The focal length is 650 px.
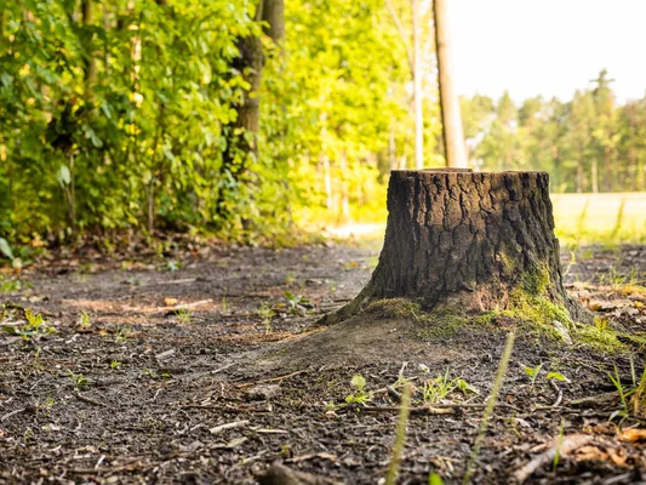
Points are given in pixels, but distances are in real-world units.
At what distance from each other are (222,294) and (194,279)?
3.29ft

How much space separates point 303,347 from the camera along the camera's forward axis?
9.74 feet

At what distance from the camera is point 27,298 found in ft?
16.8

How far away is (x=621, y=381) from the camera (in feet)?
7.56

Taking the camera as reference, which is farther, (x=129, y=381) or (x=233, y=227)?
(x=233, y=227)

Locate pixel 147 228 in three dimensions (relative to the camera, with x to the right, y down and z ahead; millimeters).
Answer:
(-2276, -181, 8433)

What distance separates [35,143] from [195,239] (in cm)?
229

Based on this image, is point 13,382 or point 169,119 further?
point 169,119

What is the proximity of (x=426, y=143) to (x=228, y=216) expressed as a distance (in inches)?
609

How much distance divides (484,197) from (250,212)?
654cm

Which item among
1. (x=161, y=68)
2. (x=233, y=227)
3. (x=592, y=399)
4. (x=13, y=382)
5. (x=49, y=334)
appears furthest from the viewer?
(x=233, y=227)

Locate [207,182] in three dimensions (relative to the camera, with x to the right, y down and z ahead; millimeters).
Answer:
(-1545, -805, 8734)

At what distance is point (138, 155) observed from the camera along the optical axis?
8.06m

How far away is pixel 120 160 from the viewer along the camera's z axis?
311 inches

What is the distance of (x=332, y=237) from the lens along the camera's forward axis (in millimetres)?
11421

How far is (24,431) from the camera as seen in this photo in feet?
7.76

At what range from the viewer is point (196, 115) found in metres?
7.89

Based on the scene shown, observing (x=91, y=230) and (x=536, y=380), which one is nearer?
(x=536, y=380)

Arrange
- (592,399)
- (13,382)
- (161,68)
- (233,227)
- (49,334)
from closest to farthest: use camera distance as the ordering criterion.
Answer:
(592,399), (13,382), (49,334), (161,68), (233,227)

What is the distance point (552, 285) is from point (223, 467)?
1747mm

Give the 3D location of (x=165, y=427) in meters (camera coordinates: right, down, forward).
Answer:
(-0.56, 0.65, 2.31)

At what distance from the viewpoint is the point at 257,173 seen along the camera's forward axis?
9.50m

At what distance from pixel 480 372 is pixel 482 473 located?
75 cm
